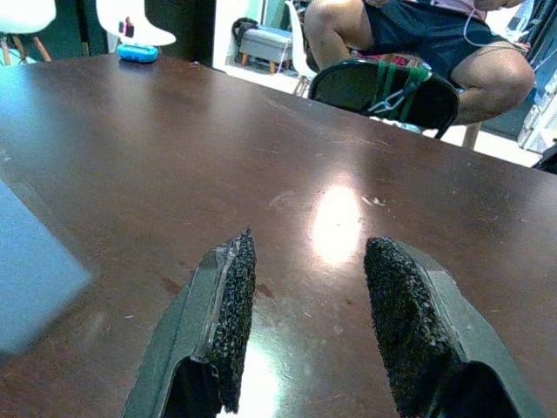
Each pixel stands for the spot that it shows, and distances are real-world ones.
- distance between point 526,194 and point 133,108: 511 mm.
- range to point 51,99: 442 mm.
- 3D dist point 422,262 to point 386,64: 896 mm.
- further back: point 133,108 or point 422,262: Point 133,108.
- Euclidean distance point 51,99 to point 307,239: 379 mm.
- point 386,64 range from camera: 877 mm.
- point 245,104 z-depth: 553 mm.
